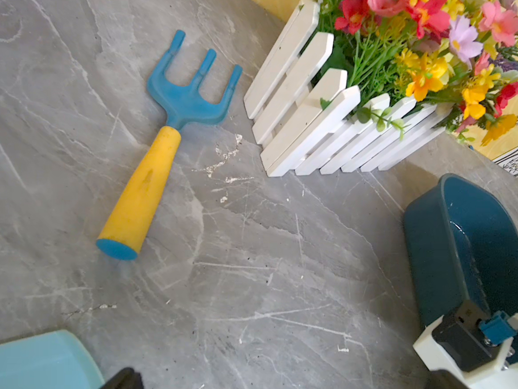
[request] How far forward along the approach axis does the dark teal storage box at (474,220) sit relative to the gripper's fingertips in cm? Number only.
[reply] 31
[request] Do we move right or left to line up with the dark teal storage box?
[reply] right
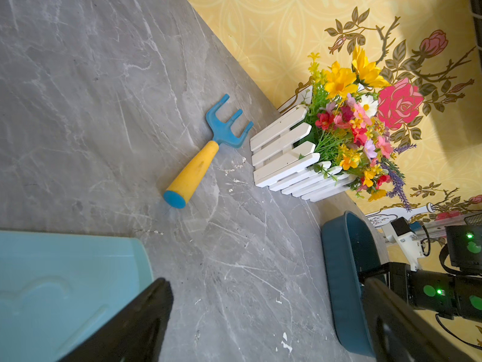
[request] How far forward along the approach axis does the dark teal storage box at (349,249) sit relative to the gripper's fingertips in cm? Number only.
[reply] 21
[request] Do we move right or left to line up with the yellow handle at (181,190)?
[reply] left
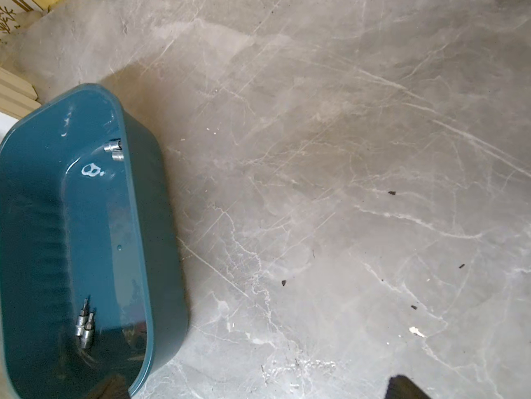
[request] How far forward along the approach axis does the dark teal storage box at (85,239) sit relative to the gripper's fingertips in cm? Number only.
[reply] 21
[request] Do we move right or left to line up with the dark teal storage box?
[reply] left
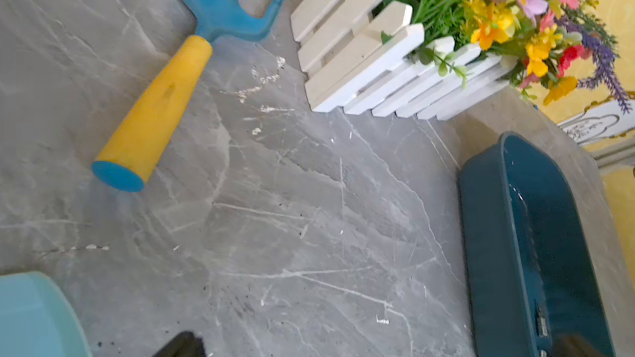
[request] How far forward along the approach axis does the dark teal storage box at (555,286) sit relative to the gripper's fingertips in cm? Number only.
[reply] 26
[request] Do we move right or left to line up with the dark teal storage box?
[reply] right
